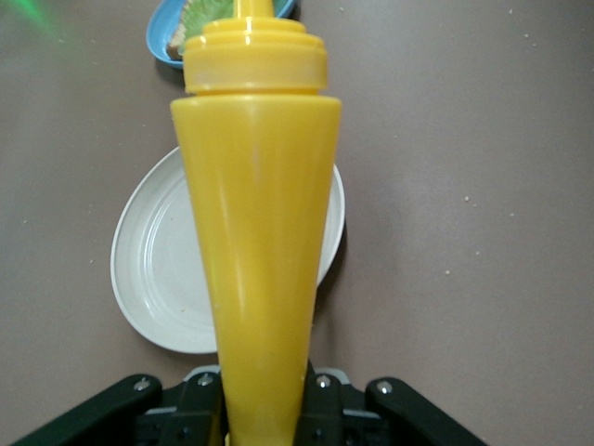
[INFO] the spot at column 97, row 167 depth: 40.0 centimeters
[INFO] less depth (the spot at column 230, row 23 vs the spot at column 419, row 195): the spot at column 230, row 23
[INFO] the spot at column 356, row 329 distance to camera: 23.8 centimeters
[INFO] real distance the spot at column 419, row 195 to the spot at column 230, row 23: 22.9 centimeters
[INFO] distance from camera to the spot at column 256, row 396: 9.6 centimeters
